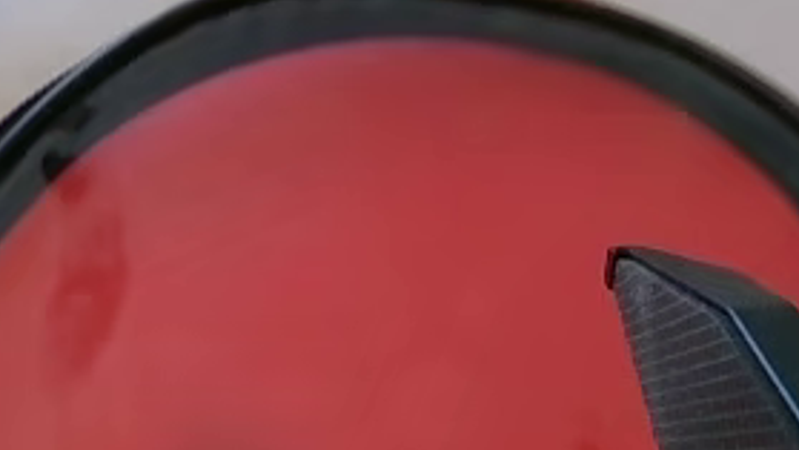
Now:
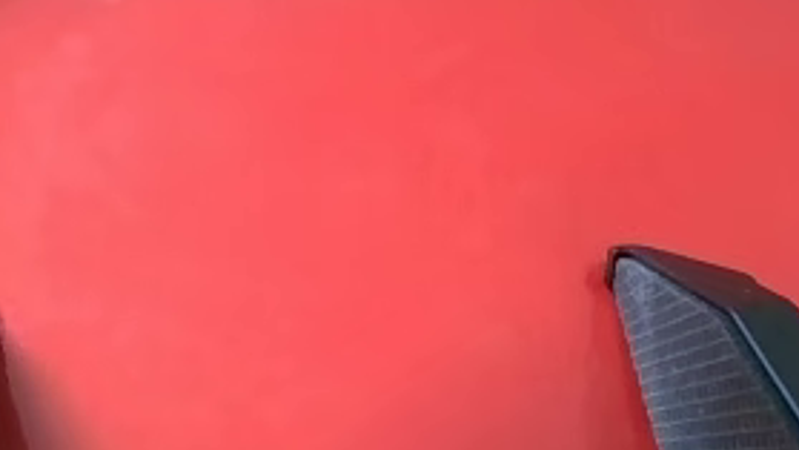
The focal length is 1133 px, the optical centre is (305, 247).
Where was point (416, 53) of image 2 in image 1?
[365, 267]
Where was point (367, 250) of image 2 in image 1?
[334, 426]
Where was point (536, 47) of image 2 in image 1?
[461, 252]
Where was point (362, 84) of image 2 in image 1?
[323, 297]
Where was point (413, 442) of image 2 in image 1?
out of view
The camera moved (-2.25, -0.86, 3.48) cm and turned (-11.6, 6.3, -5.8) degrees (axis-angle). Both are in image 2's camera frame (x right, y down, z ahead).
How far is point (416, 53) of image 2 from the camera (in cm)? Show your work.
Match in image 1: (365, 267)
Lens distortion: small
Corrected for the turn = (365, 267) rotated by (11.6, -6.3, 5.8) degrees = (249, 35)
Disparity in x = 249 - 416 = -167 px
Pixels from centre = 249 - 305 = -56 px
Depth = (focal length * move right - pixels from centre * move ahead) / disparity = (1133 * (-2.25) - (-56) * 3.48) / (-167) = (-2549.25 - (-194.88)) / (-167) = -2354.37 / (-167) = 14.1 cm
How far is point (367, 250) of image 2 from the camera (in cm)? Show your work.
Match in image 1: (334, 426)
Lens distortion: small
Corrected for the turn = (334, 426) rotated by (11.6, -6.3, 5.8) degrees = (203, 191)
Disparity in x = 203 - 367 = -164 px
Pixels from centre = 203 - 305 = -102 px
Depth = (focal length * move right - pixels from centre * move ahead) / disparity = (1133 * (-2.25) - (-102) * 3.48) / (-164) = (-2549.25 - (-354.96)) / (-164) = -2194.29 / (-164) = 13.4 cm
